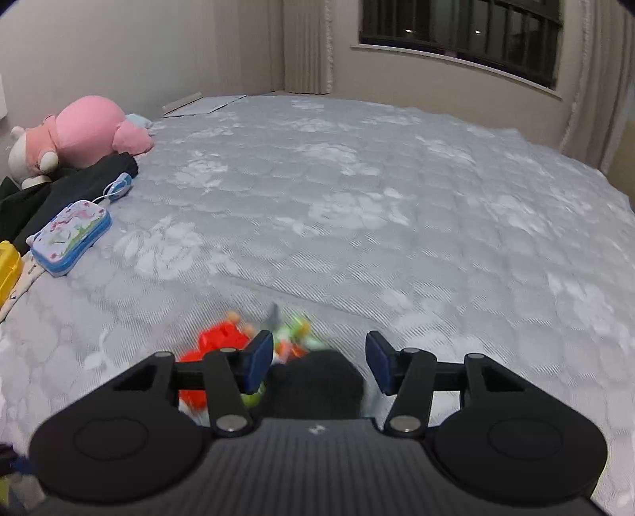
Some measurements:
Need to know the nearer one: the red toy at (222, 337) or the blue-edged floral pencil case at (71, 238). the red toy
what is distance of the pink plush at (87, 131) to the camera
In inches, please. About 21.3 in from the camera.
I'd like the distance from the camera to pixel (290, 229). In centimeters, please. 40.4 cm.
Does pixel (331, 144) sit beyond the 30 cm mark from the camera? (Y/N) Y
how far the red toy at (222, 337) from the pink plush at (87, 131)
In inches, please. It comes to 29.4 in.
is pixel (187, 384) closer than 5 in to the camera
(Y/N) Y
